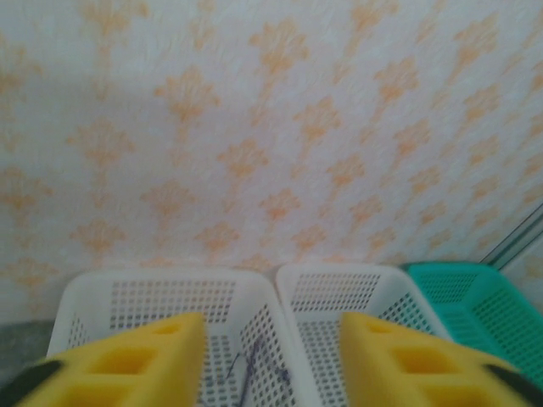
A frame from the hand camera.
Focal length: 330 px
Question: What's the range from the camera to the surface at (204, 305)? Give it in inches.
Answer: Estimated at 19.1 inches.

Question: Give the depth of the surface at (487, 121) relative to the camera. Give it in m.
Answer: Close to 0.444 metres.

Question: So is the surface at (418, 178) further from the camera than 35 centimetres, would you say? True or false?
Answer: True.

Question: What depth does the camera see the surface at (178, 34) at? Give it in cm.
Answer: Close to 27.0 centimetres.

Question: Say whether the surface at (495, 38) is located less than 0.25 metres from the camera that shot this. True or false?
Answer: False.

